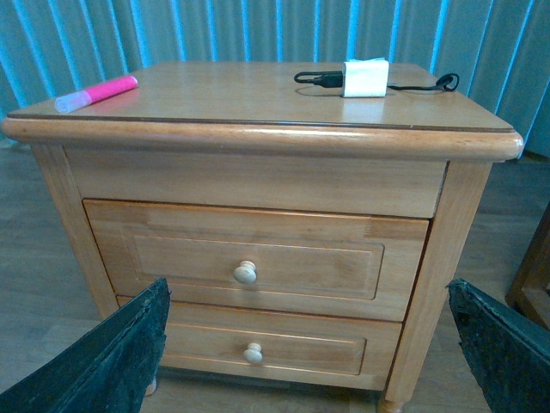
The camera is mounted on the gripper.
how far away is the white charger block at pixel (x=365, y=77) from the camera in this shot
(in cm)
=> 37.5
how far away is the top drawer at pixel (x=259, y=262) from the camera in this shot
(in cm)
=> 39.2
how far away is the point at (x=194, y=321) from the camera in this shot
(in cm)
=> 46.3
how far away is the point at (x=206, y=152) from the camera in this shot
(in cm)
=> 32.2
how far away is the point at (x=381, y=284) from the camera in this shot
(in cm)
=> 38.4
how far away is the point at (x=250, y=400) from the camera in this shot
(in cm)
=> 59.4
